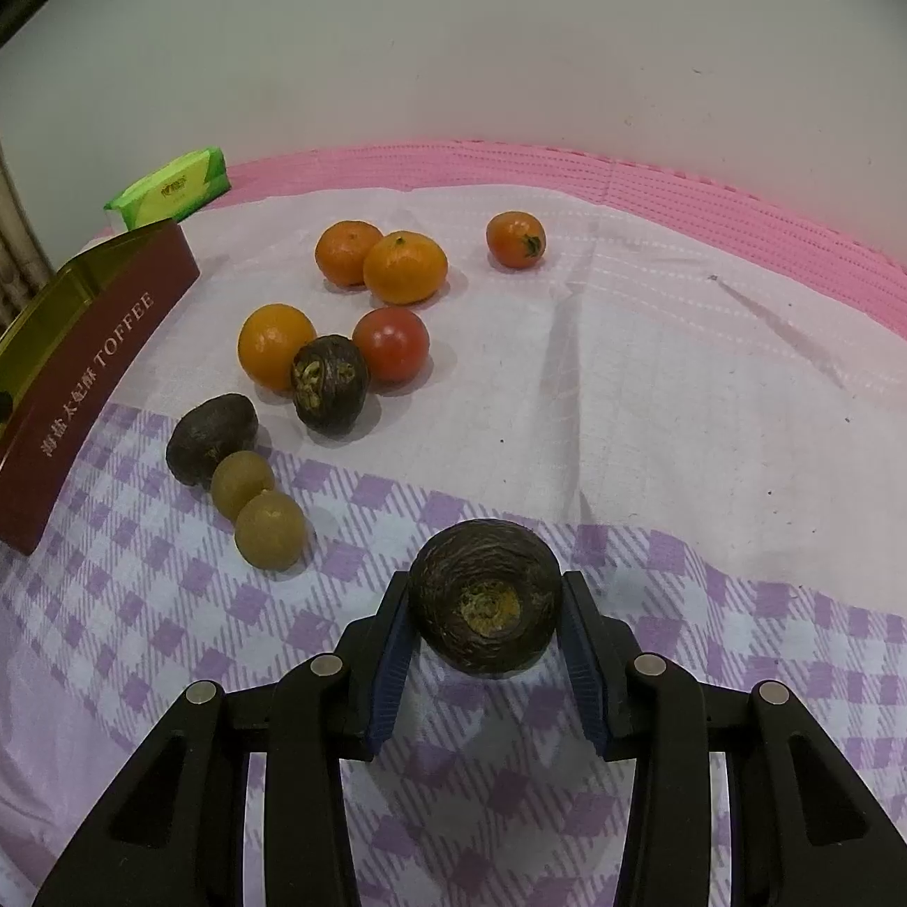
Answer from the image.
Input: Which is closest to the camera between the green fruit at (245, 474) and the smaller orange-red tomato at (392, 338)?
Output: Should be the green fruit.
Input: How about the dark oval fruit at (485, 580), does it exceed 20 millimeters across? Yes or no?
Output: yes
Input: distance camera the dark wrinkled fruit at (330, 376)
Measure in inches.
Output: Depth: 5.4 inches.
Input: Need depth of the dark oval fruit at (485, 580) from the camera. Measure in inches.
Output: Depth: 4.0 inches.
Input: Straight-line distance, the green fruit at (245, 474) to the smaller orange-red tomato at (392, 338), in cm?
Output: ~7.2 centimeters
